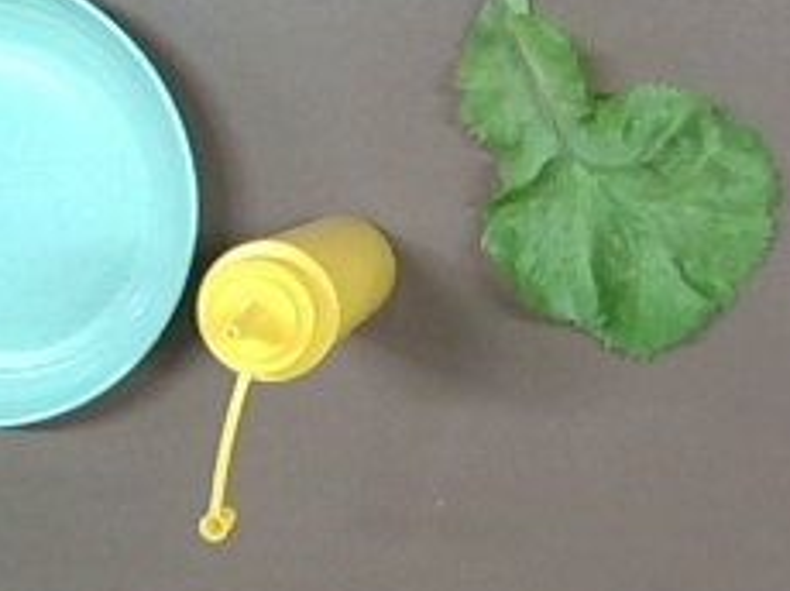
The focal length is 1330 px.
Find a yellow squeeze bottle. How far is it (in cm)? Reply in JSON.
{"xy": [283, 297], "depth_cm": 42.9}
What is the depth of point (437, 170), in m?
0.573
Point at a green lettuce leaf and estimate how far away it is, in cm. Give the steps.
Location: (633, 207)
Endpoints: (458, 94), (736, 284)
Size in pixels = √((736 - 458)² + (284 - 94)²) = 337 px
Real size ≈ 14.3 cm
Depth = focal length × real size / size in pixels = 1330 × 14.3 / 337 = 56.4 cm
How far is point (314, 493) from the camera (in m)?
0.599
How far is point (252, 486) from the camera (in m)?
0.600
